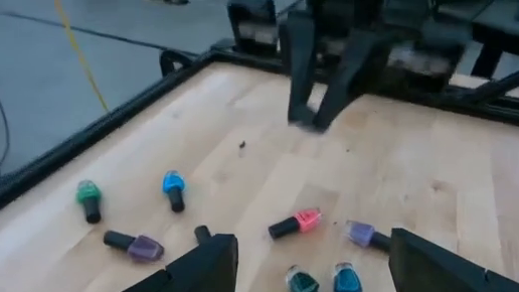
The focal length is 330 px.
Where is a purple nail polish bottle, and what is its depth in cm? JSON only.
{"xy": [144, 250], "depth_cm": 31.6}
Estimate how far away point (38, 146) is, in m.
1.830
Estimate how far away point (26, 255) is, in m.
0.322
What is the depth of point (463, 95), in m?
0.557
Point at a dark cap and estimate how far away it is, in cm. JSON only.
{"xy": [117, 240], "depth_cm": 32.3}
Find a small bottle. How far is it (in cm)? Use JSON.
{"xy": [305, 220], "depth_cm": 35.3}
